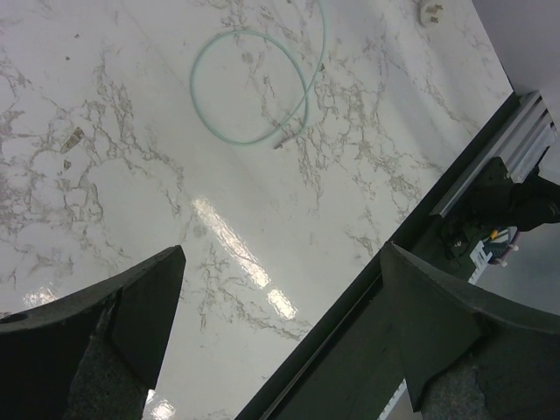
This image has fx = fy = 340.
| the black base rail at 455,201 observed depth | 51.1 cm |
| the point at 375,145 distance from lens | 44.9 cm |
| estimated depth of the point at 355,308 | 42.2 cm |
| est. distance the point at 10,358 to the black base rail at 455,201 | 54.6 cm |
